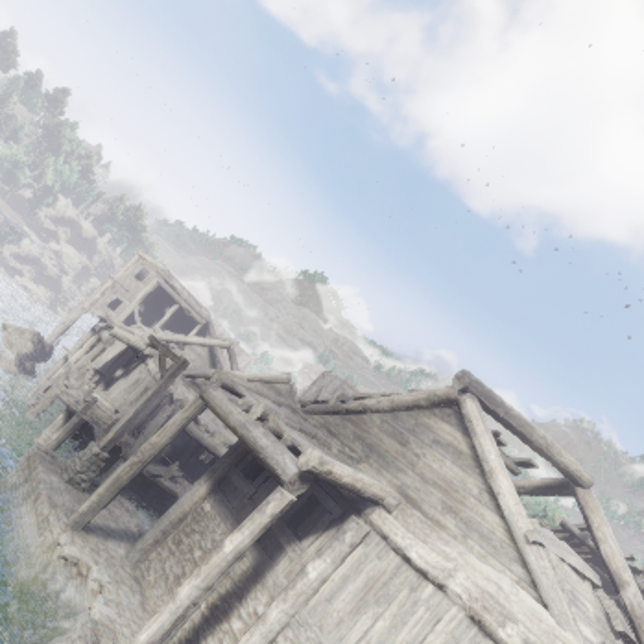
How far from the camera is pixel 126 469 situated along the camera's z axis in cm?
1394

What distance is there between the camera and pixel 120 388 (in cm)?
2693

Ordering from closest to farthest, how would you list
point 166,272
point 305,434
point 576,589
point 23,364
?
point 576,589 → point 305,434 → point 23,364 → point 166,272

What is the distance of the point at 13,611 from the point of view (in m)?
11.3

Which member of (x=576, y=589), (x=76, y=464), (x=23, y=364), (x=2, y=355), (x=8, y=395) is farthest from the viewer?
(x=23, y=364)

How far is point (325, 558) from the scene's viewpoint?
37.9 feet

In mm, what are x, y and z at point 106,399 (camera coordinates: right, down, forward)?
(-9992, 3602, 25956)

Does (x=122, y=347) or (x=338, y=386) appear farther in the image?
(x=338, y=386)

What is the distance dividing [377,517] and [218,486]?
510 cm

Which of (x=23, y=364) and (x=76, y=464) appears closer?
(x=76, y=464)

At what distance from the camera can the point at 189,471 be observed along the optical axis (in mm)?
24209

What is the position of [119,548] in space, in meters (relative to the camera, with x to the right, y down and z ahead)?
(-5.41, 6.03, 14.85)

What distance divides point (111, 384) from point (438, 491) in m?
21.4

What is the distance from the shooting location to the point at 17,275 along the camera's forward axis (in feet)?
216

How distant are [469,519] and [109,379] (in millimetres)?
22683

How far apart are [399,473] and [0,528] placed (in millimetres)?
10025

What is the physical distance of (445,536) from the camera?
1091 centimetres

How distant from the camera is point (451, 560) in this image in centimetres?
1050

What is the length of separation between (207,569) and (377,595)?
3142 millimetres

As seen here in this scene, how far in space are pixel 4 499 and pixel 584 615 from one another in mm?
13923

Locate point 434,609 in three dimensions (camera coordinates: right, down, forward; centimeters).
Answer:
(183, 487, 1004)

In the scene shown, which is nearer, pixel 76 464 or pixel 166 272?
pixel 76 464

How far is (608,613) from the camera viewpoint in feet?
36.0
